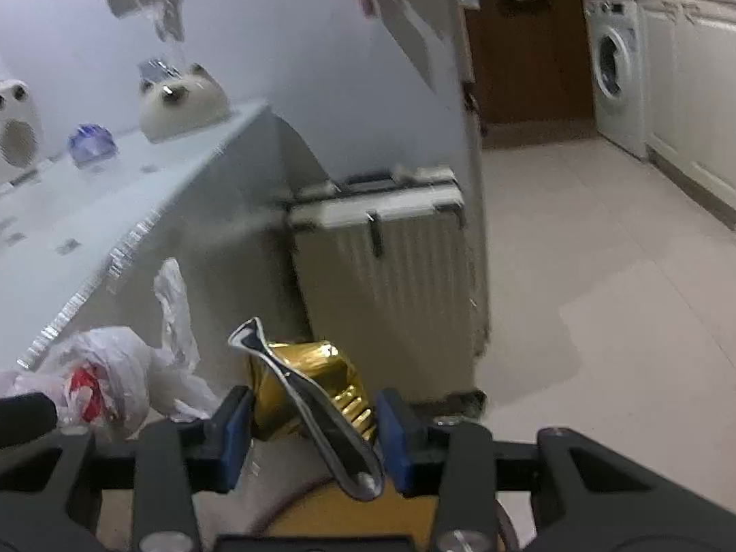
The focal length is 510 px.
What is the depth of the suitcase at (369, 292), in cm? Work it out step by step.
Physical span ≈ 34.2 cm
Opposite edges: (305, 303), (473, 276)
Apparent span = sqrt((473 - 305)^2 + (303 - 276)^2) = 170 px
Distance = focal length * physical span / apparent span = 510 * 34.2 / 170 = 102.6 cm
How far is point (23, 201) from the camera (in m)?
0.81
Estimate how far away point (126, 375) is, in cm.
21.1
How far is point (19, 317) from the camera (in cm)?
37.3
